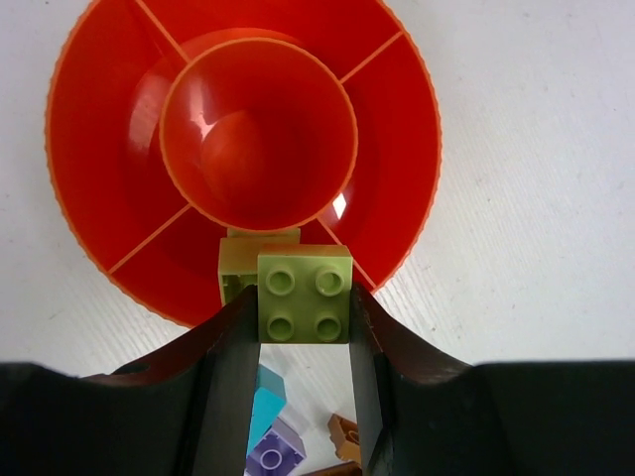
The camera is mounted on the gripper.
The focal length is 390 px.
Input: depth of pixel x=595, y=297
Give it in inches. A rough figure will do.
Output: 12 in.
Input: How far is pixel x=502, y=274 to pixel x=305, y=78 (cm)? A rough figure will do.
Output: 21 cm.
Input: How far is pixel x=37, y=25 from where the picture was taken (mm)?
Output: 209 mm.
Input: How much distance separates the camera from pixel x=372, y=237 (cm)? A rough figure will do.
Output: 18 cm.
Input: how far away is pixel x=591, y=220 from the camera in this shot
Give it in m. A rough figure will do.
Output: 0.29 m.
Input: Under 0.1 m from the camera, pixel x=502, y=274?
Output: No.
